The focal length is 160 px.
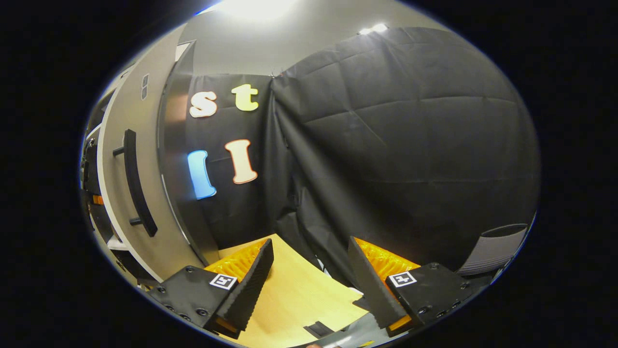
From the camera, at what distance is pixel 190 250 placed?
0.253 m

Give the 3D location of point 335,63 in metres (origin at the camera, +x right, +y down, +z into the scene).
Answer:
(0.131, -0.674, 0.588)

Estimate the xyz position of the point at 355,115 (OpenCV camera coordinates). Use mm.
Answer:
(194, -300, 593)

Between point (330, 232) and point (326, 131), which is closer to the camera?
point (326, 131)

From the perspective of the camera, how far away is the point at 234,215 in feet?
2.767

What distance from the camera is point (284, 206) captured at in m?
1.027

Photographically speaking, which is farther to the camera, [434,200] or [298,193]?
[298,193]

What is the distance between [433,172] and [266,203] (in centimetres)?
96.3

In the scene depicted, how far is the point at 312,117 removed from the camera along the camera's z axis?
77.3 centimetres

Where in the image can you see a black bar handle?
(137, 186)

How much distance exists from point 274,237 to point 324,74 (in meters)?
1.095

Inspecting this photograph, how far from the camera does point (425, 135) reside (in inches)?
16.20

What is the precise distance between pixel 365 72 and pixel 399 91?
19.1cm

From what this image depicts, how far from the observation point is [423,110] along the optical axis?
1.274 ft

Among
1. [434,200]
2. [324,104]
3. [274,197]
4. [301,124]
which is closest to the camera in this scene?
[434,200]

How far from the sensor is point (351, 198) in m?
0.729

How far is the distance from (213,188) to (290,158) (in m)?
0.543

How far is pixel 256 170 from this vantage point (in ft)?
3.132

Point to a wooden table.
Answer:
[299, 299]
